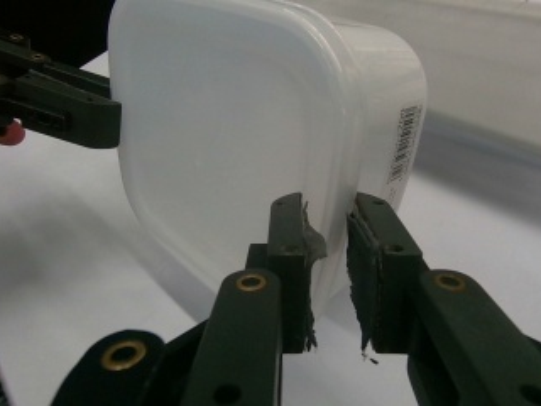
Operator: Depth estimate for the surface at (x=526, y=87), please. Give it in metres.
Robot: Roughly 0.229 metres.
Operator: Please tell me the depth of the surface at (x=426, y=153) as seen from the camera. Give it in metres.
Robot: Roughly 0.240 metres.
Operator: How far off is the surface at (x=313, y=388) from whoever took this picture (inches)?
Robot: Roughly 6.9 inches.
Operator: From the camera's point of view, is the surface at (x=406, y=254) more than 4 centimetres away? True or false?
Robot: True.
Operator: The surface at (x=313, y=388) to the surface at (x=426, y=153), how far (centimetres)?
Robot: Roughly 16.2 centimetres.
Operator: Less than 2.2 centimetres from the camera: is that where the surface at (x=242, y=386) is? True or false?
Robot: False.
